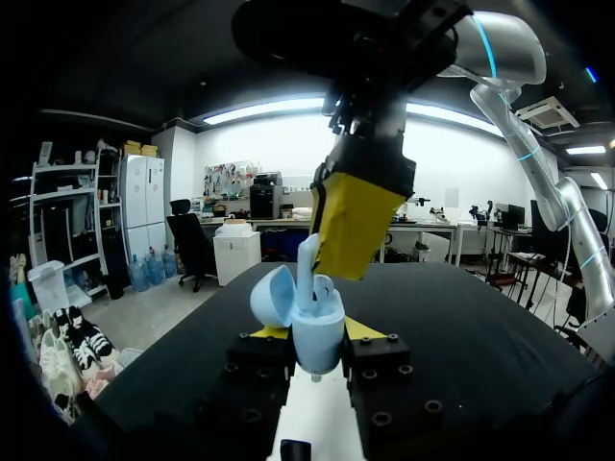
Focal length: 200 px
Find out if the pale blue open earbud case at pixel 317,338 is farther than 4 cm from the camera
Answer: Yes
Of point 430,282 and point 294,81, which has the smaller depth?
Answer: Point 430,282
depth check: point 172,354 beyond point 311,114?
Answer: No
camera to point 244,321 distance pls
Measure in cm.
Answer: Roughly 31.5 cm
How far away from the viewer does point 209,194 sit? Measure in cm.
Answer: Roughly 317.8 cm
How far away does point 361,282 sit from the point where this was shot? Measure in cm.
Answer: Roughly 49.0 cm
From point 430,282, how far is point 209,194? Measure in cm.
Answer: Roughly 368.8 cm
